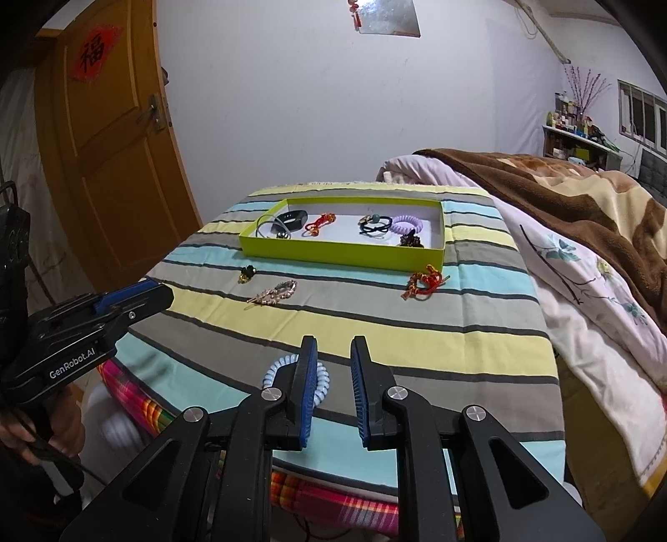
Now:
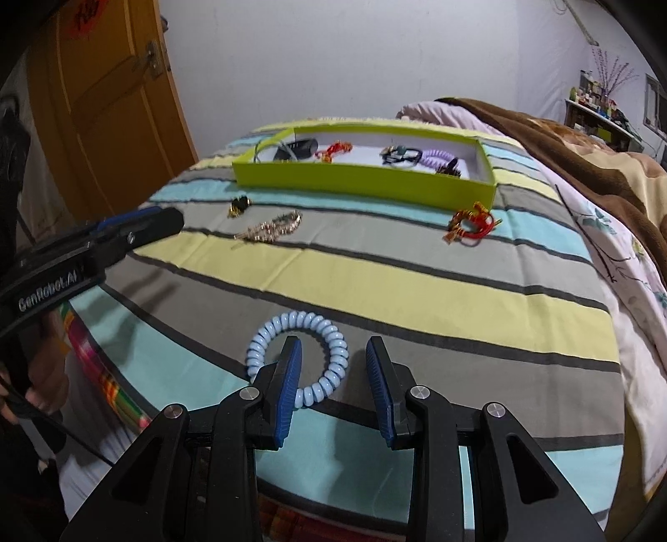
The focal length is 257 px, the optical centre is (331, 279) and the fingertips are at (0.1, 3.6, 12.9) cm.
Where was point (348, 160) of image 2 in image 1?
[331, 233]
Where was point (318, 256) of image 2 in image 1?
[309, 315]
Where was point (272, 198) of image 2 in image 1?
[272, 267]
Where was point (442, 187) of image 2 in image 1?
[402, 255]
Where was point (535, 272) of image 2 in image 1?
[474, 314]
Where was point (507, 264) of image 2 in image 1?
[451, 311]
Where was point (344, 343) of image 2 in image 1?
[327, 373]
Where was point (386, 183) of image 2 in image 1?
[360, 254]
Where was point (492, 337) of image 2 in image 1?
[432, 366]
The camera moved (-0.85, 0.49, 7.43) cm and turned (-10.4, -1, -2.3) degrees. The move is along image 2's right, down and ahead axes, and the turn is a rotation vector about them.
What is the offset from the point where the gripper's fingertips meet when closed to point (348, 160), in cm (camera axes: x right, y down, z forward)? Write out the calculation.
In image 1: (331, 233)
Lens distortion: too large to triangulate
Estimated depth ≈ 29.6 cm
Right of the camera ≈ 2.1 cm
Down from the camera ≈ -14.9 cm
From the fingertips = (right, down, depth) - fingertips = (2.1, -14.9, 29.6) - (0.1, 3.6, 12.9) = (2.0, -18.5, 16.7) cm
Would the fingertips close on that exact spot? no
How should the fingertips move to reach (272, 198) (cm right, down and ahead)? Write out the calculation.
In image 1: (272, 267)
Lens distortion: too large to triangulate
Estimated depth ≈ 25.3 cm
Right of the camera ≈ -6.1 cm
Down from the camera ≈ -8.4 cm
From the fingertips = (right, down, depth) - fingertips = (-6.1, -8.4, 25.3) - (0.1, 3.6, 12.9) = (-6.2, -12.0, 12.4) cm
Would the fingertips close on that exact spot? no
